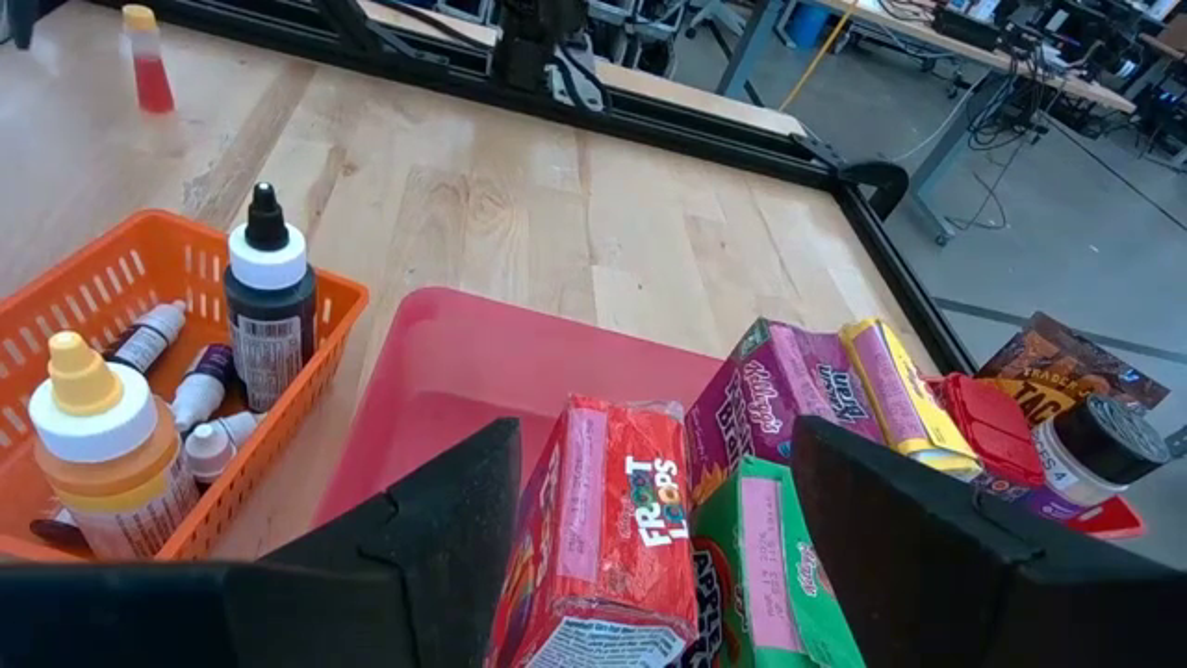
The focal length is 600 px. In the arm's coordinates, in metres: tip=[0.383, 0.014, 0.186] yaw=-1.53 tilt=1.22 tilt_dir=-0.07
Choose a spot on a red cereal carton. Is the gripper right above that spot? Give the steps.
Red cereal carton: at (599, 590)
Going straight down, the gripper lands at: (565, 600)
Offset right in the image ≈ 0.008 m
Offset up in the image ≈ 0.003 m
Image right, in the arm's axes = (cos(yaw), sin(yaw)) = (cos(-1.53), sin(-1.53)) = (0.041, -0.999)
Image up, in the arm's axes = (-sin(yaw), cos(yaw)) = (0.999, 0.041)
Move = offset right · image right + offset up · image up = 0.008 · (0.041, -0.999) + 0.003 · (0.999, 0.041) = (0.003, -0.008) m
New position = tip + move = (0.383, 0.014) + (0.003, -0.008) = (0.386, 0.006) m
Distance to move = √(0.003² + (-0.008)²) = 0.009 m
Lined up (within 0.02 m)? 0.009 < 0.02, so yes
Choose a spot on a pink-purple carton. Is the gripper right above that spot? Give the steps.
Pink-purple carton: at (785, 377)
Going straight down, the gripper lands at: (565, 600)
Offset right in the image ≈ 0.084 m
Offset up in the image ≈ 0.098 m
Image right, in the arm's axes = (cos(yaw), sin(yaw)) = (cos(-1.53), sin(-1.53)) = (0.041, -0.999)
Image up, in the arm's axes = (-sin(yaw), cos(yaw)) = (0.999, 0.041)
Move = offset right · image right + offset up · image up = 0.084 · (0.041, -0.999) + 0.098 · (0.999, 0.041) = (0.101, -0.080) m
New position = tip + move = (0.383, 0.014) + (0.101, -0.080) = (0.484, -0.066) m
Distance to move = √(0.101² + (-0.080)²) = 0.129 m
Lined up (within 0.02 m)? 0.129 ≥ 0.02, so no
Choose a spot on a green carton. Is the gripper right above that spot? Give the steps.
Green carton: at (772, 624)
Going straight down, the gripper lands at: (565, 600)
Offset right in the image ≈ 0.059 m
Offset up in the image ≈ 0.001 m
Image right, in the arm's axes = (cos(yaw), sin(yaw)) = (cos(-1.53), sin(-1.53)) = (0.041, -0.999)
Image up, in the arm's axes = (-sin(yaw), cos(yaw)) = (0.999, 0.041)
Move = offset right · image right + offset up · image up = 0.059 · (0.041, -0.999) + 0.001 · (0.999, 0.041) = (0.003, -0.059) m
New position = tip + move = (0.383, 0.014) + (0.003, -0.059) = (0.386, -0.045) m
Distance to move = √(0.003² + (-0.059)²) = 0.059 m
Lined up (within 0.02 m)? 0.059 ≥ 0.02, so no
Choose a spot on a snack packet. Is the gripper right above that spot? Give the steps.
Snack packet: at (1048, 368)
Going straight down, the gripper lands at: (565, 600)
Offset right in the image ≈ 0.287 m
Offset up in the image ≈ 0.178 m
Image right, in the arm's axes = (cos(yaw), sin(yaw)) = (cos(-1.53), sin(-1.53)) = (0.041, -0.999)
Image up, in the arm's axes = (-sin(yaw), cos(yaw)) = (0.999, 0.041)
Move = offset right · image right + offset up · image up = 0.287 · (0.041, -0.999) + 0.178 · (0.999, 0.041) = (0.190, -0.279) m
New position = tip + move = (0.383, 0.014) + (0.190, -0.279) = (0.573, -0.265) m
Distance to move = √(0.190² + (-0.279)²) = 0.338 m
Lined up (within 0.02 m)? 0.338 ≥ 0.02, so no
